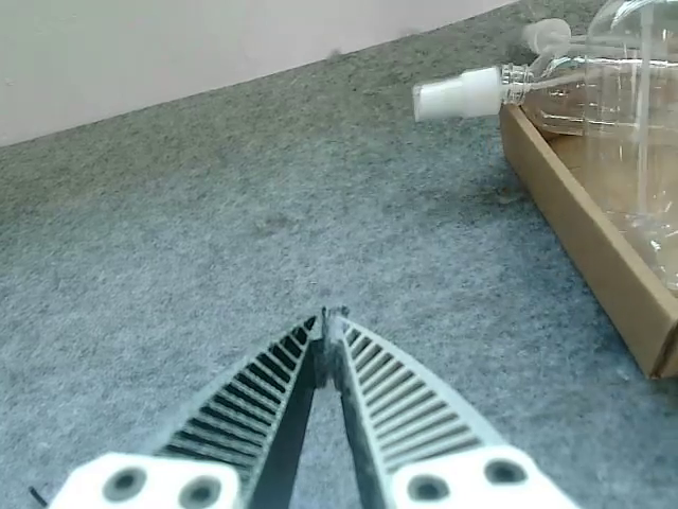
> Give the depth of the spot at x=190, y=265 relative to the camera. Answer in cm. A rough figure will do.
29 cm
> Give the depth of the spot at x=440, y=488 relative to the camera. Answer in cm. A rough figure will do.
7 cm
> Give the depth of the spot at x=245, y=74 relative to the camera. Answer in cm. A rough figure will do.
44 cm
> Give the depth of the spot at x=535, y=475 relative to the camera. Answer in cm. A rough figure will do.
7 cm
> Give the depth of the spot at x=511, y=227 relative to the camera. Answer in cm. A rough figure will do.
25 cm
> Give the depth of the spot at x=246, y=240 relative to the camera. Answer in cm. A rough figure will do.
30 cm
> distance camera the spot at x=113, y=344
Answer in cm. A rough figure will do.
27 cm
